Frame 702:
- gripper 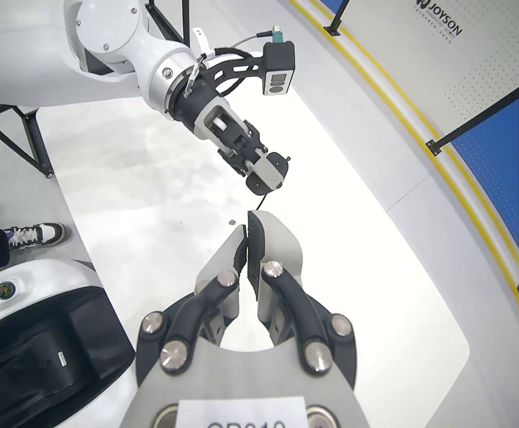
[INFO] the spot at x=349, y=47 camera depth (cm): 155.3
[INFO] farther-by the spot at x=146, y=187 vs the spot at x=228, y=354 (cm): 30.4
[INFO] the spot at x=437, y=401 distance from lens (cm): 36.9
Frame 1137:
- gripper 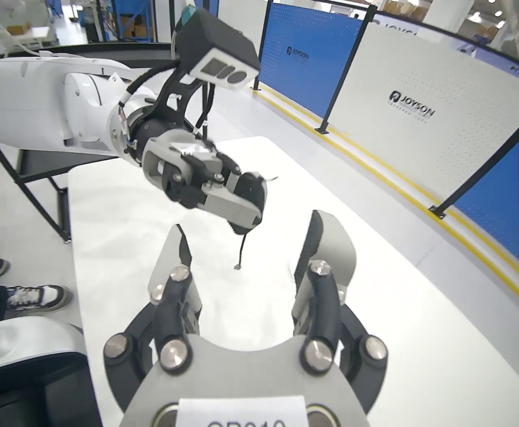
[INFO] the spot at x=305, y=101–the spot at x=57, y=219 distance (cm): 236.6
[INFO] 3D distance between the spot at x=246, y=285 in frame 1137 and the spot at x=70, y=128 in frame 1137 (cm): 32.8
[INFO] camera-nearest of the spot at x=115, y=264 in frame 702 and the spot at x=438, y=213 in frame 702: spot at x=115, y=264 in frame 702
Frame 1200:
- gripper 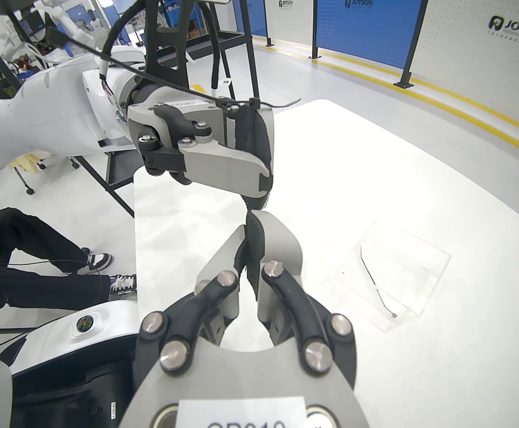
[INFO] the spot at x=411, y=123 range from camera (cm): 130.7
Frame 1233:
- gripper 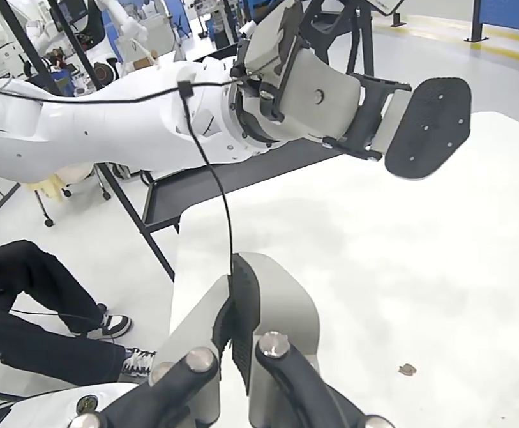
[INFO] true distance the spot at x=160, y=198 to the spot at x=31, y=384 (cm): 92.0
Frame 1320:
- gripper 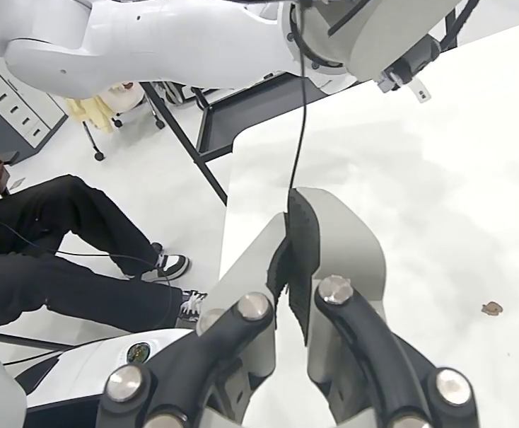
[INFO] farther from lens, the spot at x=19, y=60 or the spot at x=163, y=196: spot at x=163, y=196
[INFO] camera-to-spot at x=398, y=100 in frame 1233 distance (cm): 20.4
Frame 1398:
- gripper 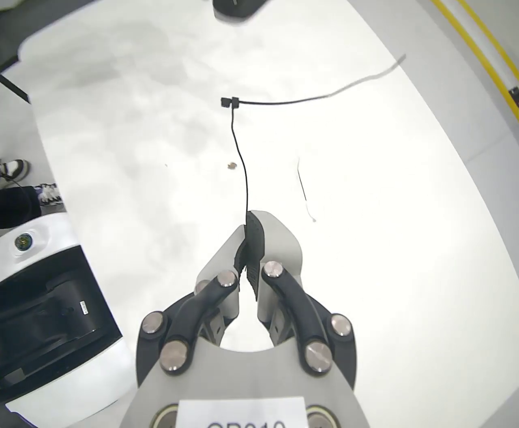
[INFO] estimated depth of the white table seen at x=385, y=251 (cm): 28.6
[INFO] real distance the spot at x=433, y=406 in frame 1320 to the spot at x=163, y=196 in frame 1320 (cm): 171.9
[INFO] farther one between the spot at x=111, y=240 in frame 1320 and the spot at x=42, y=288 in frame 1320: spot at x=111, y=240 in frame 1320
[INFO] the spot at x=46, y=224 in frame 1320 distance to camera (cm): 106.3
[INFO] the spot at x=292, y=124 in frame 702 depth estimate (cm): 48.7
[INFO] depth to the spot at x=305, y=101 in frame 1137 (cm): 213.7
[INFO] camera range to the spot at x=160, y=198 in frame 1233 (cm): 104.7
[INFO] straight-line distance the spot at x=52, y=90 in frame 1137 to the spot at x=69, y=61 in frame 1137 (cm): 3.8
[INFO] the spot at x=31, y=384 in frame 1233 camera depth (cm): 108.7
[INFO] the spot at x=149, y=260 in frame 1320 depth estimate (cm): 123.8
